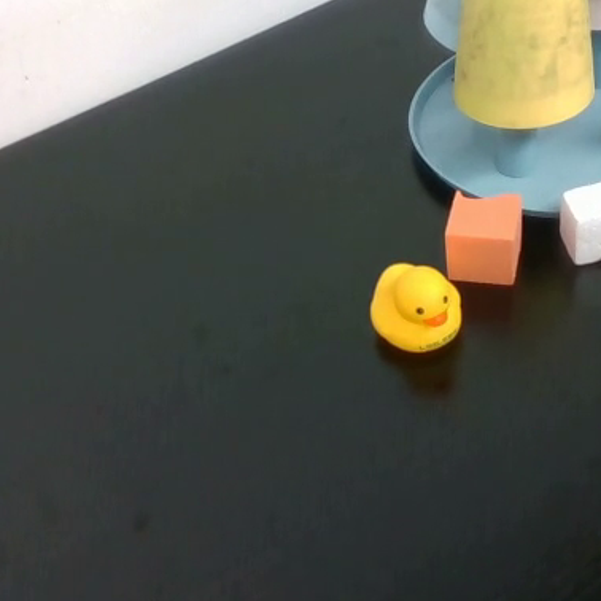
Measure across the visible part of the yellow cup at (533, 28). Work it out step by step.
Actual span ≈ 6.8 cm
Edges: (460, 28), (589, 28)
Apparent span = 589 − 460 = 129 px
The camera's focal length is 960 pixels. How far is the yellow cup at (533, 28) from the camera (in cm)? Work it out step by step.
Distance from the camera = focal length × actual span / apparent span = 960 × 6.8 / 129 = 50.6 cm
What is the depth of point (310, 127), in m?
0.66
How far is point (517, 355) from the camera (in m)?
0.50
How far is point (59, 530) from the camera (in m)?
0.45
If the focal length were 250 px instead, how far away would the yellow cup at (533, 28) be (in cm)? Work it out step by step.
Distance from the camera = focal length × actual span / apparent span = 250 × 6.8 / 129 = 13.2 cm
